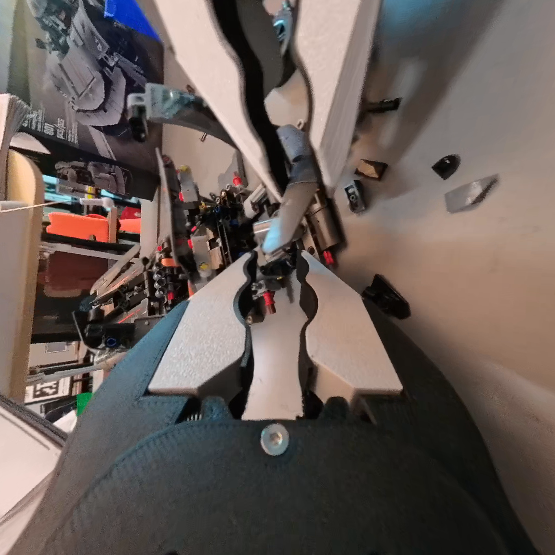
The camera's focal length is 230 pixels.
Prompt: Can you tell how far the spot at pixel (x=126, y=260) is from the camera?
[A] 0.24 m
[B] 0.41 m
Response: A

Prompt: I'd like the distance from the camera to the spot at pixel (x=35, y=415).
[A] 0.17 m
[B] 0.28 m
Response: A

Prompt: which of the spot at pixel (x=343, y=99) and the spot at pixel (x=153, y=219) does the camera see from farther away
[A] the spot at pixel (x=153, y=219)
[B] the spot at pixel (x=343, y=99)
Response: A

